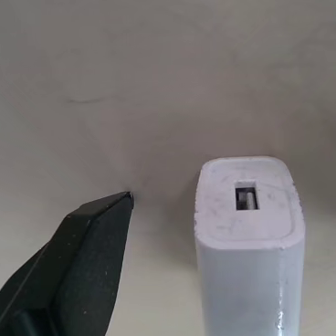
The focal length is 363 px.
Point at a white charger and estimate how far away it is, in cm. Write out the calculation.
Position in the image: (247, 295)
Edges: (199, 272), (302, 272)
Span in the image = 302 − 199 = 103 px
Real span ≈ 2.3 cm
Distance = focal length × real span / span in the image = 363 × 2.3 / 103 = 8.1 cm
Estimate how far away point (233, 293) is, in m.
0.080
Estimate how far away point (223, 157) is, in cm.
9.7
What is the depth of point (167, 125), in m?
0.093
